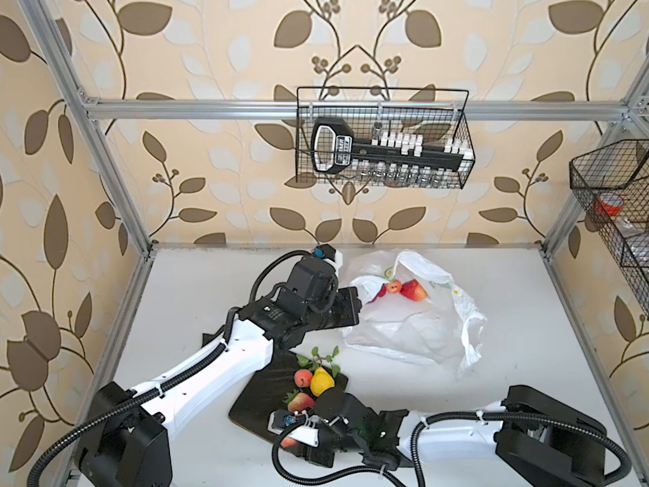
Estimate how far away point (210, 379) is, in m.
0.498
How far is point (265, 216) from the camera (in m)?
1.195
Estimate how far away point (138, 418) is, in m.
0.469
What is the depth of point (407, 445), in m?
0.607
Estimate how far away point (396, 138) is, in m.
0.833
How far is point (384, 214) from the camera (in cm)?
118.2
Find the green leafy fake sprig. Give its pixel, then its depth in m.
(314, 362), 0.967 m
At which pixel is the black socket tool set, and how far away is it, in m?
(397, 156), 0.847 m
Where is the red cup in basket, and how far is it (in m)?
(609, 203), 0.893 m
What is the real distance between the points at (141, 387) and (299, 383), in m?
0.482
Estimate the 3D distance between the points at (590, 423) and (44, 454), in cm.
57.9
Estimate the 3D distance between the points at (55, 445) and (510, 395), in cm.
49.3
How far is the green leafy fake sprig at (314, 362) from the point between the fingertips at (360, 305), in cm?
22.1
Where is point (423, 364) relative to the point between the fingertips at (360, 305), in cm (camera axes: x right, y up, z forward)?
13.5, -12.3, 5.6
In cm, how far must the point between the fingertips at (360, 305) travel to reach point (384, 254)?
21.7
